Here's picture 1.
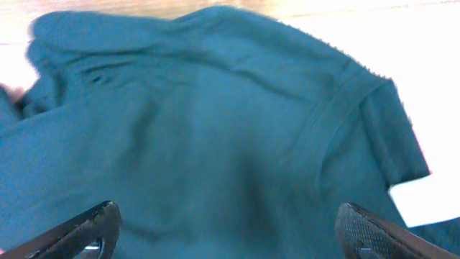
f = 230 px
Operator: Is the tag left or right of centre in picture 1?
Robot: right
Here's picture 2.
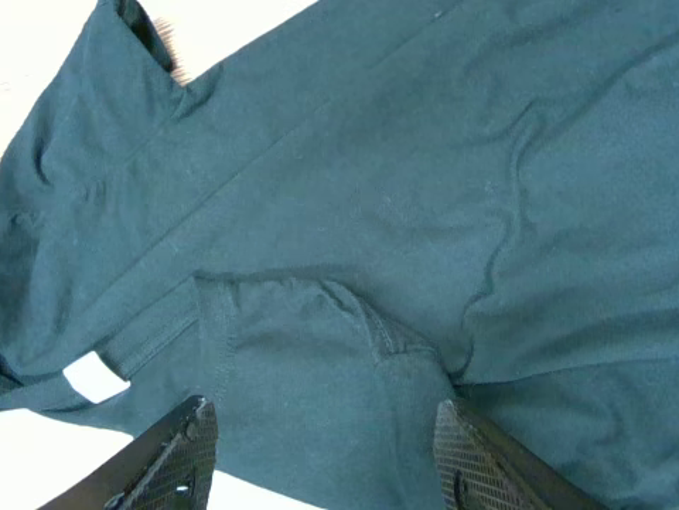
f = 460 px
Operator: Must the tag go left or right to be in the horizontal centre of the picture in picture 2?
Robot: right
